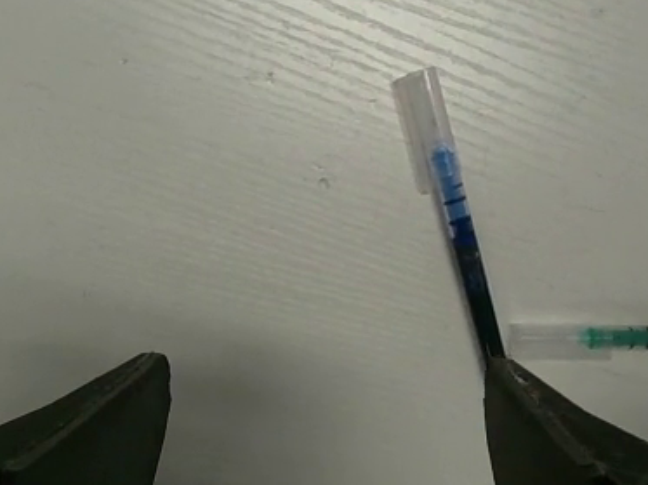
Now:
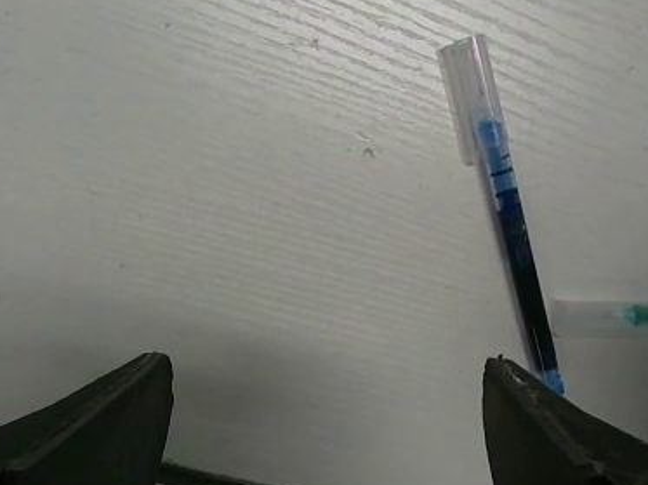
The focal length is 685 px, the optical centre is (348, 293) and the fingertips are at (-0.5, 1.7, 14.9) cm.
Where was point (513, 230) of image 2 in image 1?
[467, 256]
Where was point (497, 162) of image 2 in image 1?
[450, 191]
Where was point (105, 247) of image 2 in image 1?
[67, 278]
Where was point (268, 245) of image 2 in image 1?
[227, 274]
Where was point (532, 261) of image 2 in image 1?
[486, 286]
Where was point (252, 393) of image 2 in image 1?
[221, 417]
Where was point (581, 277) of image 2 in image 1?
[535, 300]
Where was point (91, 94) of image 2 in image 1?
[51, 129]
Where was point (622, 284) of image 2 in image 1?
[577, 307]
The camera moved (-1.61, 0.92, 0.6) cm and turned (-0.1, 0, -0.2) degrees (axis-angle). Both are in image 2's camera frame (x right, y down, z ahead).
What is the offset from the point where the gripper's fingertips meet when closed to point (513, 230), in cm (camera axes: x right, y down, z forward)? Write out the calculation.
Match in image 1: (467, 256)
Lens distortion: small
Without the rotation = (467, 256) rotated by (0.1, 0, 0.2) degrees = (467, 255)
Shift in x = 467 - 513 = -46 px
Pixels from centre = 467 - 348 = 119 px
Depth = (focal length * move right - pixels from centre * move ahead) / shift = (685 * (-1.61) - 119 * 0.6) / (-46) = (-1102.85 - 71.4) / (-46) = -1174.25 / (-46) = 25.5 cm
Right of the camera = (x - centre x) * depth / focal length = (513 - 348) * 25.5 / 685 = 6.1 cm
Down from the camera = (y - centre y) * depth / focal length = (230 - 293) * 25.5 / 685 = -2.3 cm
From the fingertips = (right, down, depth) - fingertips = (6.1, -2.3, 25.5) - (-0.5, 1.7, 14.9) = (6.6, -4.0, 10.6) cm
Is that point where the fingertips would close? no
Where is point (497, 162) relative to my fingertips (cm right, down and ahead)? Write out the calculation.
Match in image 1: (450, 191)
Lens distortion: small
Without the rotation = (450, 191) rotated by (0.1, 0, 0.2) degrees = (450, 190)
Shift in x = 450 - 497 = -47 px
Pixels from centre = 450 - 348 = 102 px
Depth = (focal length * move right - pixels from centre * move ahead) / shift = (685 * (-1.61) - 102 * 0.6) / (-47) = (-1102.85 - 61.2) / (-47) = -1164.05 / (-47) = 24.8 cm
Right of the camera = (x - centre x) * depth / focal length = (497 - 348) * 24.8 / 685 = 5.4 cm
Down from the camera = (y - centre y) * depth / focal length = (162 - 293) * 24.8 / 685 = -4.7 cm
From the fingertips = (right, down, depth) - fingertips = (5.4, -4.7, 24.8) - (-0.5, 1.7, 14.9) = (5.9, -6.4, 9.9) cm
Is that point where the fingertips would close? no
